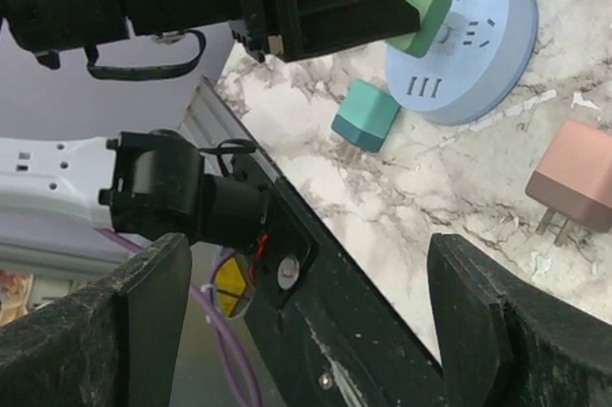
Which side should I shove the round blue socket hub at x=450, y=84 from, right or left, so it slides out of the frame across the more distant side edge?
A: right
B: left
A

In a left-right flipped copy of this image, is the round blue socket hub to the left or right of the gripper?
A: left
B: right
A

